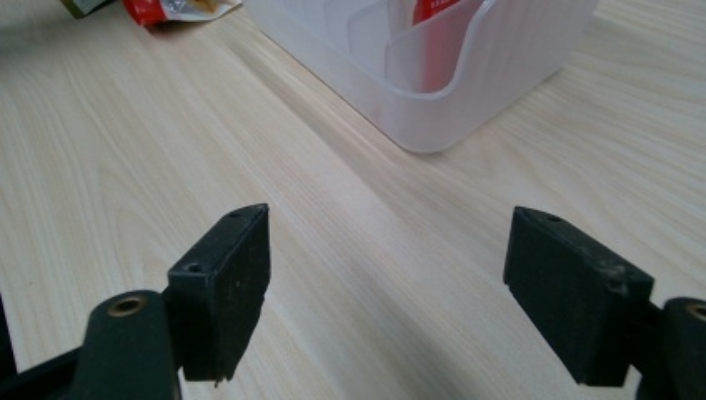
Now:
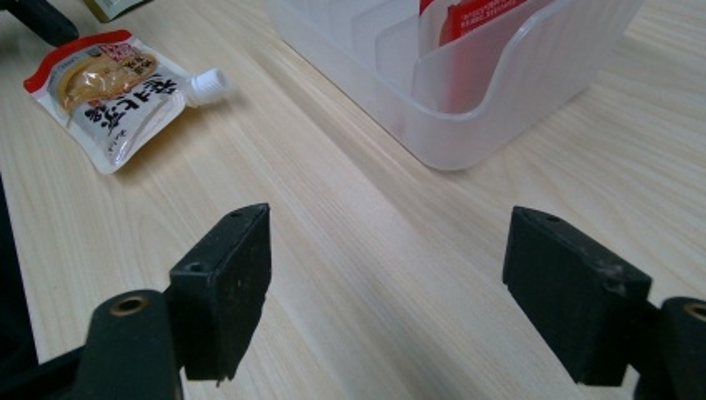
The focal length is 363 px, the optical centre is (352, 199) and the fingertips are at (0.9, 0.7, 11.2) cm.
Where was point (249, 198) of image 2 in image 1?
[228, 188]
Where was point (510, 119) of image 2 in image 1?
[483, 98]
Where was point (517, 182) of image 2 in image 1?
[493, 162]
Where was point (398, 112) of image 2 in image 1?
[373, 95]
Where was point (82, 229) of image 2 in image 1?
[58, 223]
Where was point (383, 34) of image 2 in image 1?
[355, 16]
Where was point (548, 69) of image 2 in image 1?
[518, 46]
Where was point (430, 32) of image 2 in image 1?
[400, 13]
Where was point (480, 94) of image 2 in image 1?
[451, 72]
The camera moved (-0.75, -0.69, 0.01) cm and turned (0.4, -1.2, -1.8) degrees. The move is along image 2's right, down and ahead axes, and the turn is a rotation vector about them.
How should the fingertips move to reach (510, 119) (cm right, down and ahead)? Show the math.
In image 1: (483, 98)
Lens distortion: small
Corrected for the turn = (483, 98) rotated by (-0.4, 1.2, 1.8) degrees = (495, 104)
Parallax in x = 495 - 510 = -15 px
Pixels from centre = 495 - 352 = 143 px
Depth = (focal length · move right - pixels from centre · move ahead) / parallax = (363 · (-0.75) - 143 · 0.01) / (-15) = (-272.25 - 1.43) / (-15) = -273.68 / (-15) = 18.2 cm
Right of the camera = (x - centre x) · depth / focal length = (510 - 352) · 18.2 / 363 = 7.9 cm
Down from the camera = (y - centre y) · depth / focal length = (119 - 199) · 18.2 / 363 = -4.0 cm
From the fingertips = (right, down, depth) - fingertips = (7.9, -4.0, 18.2) - (0.9, 0.7, 11.2) = (7.0, -4.7, 7.0) cm
Between the fingers? no
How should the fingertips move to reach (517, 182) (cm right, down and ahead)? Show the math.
In image 1: (493, 162)
Lens distortion: small
Corrected for the turn = (493, 162) rotated by (-0.4, 1.2, 1.8) degrees = (503, 169)
Parallax in x = 503 - 517 = -14 px
Pixels from centre = 503 - 352 = 151 px
Depth = (focal length · move right - pixels from centre · move ahead) / parallax = (363 · (-0.75) - 151 · 0.01) / (-14) = (-272.25 - 1.51) / (-14) = -273.76 / (-14) = 19.6 cm
Right of the camera = (x - centre x) · depth / focal length = (517 - 352) · 19.6 / 363 = 8.9 cm
Down from the camera = (y - centre y) · depth / focal length = (182 - 199) · 19.6 / 363 = -0.9 cm
From the fingertips = (right, down, depth) - fingertips = (8.9, -0.9, 19.6) - (0.9, 0.7, 11.2) = (8.0, -1.6, 8.4) cm
Between the fingers? no
